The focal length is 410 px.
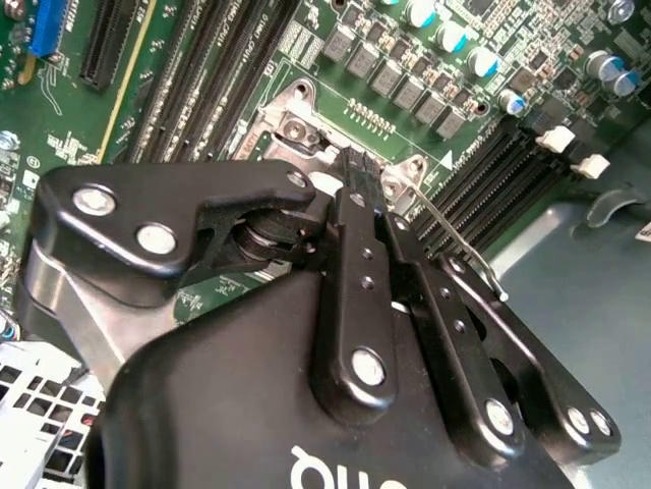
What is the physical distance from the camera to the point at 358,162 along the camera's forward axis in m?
0.159

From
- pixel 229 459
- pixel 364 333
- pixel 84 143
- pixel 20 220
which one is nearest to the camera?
pixel 229 459

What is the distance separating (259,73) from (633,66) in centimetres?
13.9

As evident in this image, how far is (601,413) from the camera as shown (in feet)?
0.317

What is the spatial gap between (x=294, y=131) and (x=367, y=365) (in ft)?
0.372

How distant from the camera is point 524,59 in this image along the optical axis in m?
0.147

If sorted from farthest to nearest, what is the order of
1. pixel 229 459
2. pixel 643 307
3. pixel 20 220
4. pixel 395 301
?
pixel 20 220
pixel 643 307
pixel 395 301
pixel 229 459

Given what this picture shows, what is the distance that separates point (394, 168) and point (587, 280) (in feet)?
0.290

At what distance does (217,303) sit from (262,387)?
6.45 inches

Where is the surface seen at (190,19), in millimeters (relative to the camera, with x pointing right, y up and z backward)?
(-46, 78, -140)

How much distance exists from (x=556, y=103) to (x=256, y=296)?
137 mm

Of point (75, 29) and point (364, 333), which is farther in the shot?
point (75, 29)

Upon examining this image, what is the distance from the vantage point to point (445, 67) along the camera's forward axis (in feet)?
0.489

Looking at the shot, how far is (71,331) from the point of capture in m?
0.073

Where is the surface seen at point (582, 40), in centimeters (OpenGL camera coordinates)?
(9.3, 7.3, -14.3)

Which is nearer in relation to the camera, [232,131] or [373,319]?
[373,319]

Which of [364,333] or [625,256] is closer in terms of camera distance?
[364,333]

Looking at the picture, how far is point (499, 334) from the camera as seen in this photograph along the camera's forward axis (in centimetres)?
10.9

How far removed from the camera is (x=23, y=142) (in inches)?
6.63

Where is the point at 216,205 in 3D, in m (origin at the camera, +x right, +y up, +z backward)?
(-0.024, 0.009, -0.091)

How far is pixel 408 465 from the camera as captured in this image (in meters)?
0.064

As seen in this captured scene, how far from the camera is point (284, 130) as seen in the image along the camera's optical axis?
0.160 m

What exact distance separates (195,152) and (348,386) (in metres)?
0.134
